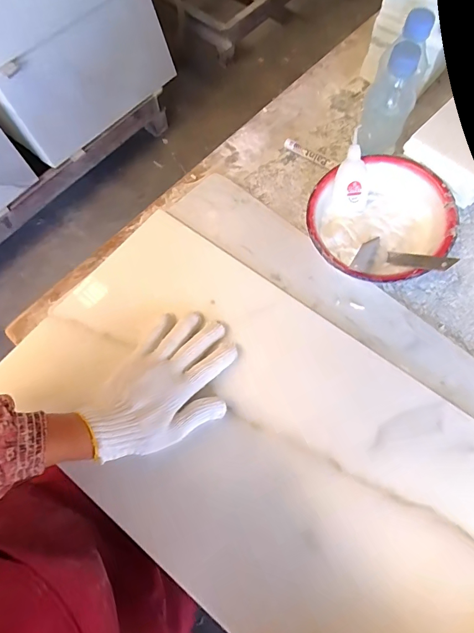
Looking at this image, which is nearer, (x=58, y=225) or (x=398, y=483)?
(x=398, y=483)

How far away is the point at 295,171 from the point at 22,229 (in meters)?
1.192

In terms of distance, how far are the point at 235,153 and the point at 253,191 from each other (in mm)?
78

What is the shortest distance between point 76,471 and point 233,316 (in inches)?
9.22

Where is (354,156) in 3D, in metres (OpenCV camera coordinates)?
(0.147, -0.200, 0.512)

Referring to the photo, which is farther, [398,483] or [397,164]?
[397,164]

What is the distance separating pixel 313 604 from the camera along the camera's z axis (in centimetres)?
38.3

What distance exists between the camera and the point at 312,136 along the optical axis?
619 millimetres

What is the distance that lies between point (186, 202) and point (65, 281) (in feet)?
0.635

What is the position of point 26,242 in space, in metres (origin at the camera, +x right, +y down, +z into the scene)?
(-0.751, -0.263, 1.464)

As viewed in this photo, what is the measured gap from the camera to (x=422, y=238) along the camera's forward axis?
1.654ft

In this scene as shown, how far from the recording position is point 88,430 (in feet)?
1.259

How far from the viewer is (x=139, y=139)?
158.7 cm

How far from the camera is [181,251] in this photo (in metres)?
0.519

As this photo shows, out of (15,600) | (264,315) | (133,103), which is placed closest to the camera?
(15,600)

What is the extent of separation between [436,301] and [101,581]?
0.480 m

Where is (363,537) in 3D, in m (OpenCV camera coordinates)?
(0.123, 0.214, 0.398)

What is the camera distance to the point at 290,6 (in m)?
1.762

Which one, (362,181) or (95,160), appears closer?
(362,181)

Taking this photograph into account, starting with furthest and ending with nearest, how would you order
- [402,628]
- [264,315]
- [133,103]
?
1. [133,103]
2. [264,315]
3. [402,628]

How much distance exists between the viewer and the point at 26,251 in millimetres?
1475

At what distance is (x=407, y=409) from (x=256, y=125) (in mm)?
467

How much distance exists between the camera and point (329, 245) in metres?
0.505
